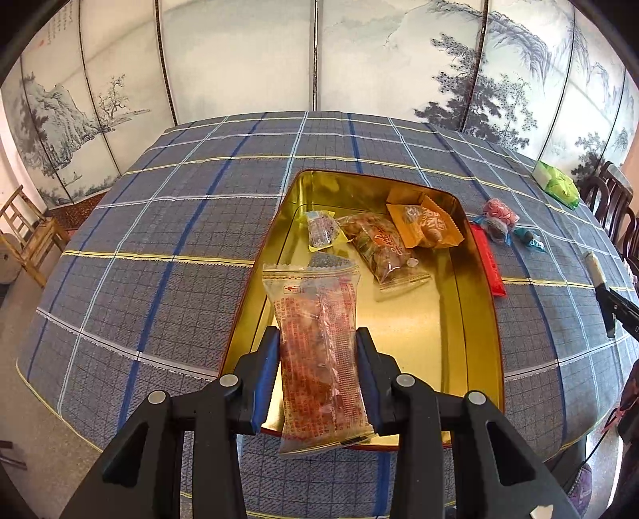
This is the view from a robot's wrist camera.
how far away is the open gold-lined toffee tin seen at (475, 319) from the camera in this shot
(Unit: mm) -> 170 mm, roughly.
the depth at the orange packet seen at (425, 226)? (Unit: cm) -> That's 22.3 cm.
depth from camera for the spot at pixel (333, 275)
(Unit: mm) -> Its depth is about 124 mm.
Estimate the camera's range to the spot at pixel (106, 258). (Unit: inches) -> Somewhere near 9.1 in.
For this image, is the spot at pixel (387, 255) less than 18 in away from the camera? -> Yes.
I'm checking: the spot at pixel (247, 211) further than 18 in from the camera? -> No.
